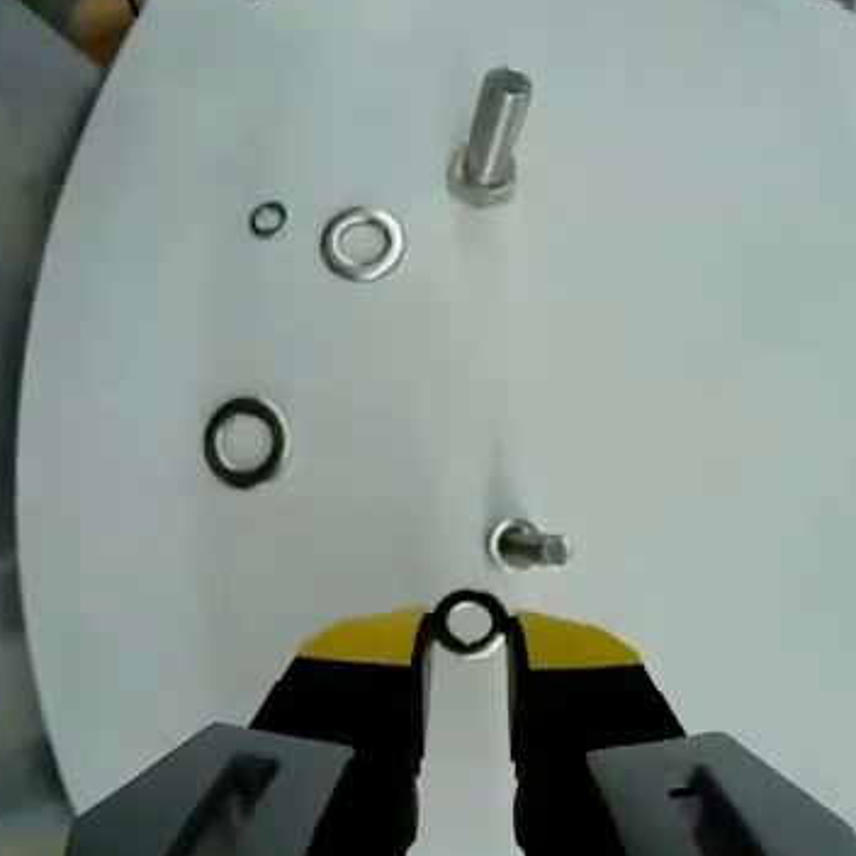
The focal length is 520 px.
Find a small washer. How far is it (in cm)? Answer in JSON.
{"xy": [363, 271], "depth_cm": 21.2}
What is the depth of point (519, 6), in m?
0.276
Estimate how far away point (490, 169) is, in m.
0.210
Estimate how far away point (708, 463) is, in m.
0.209
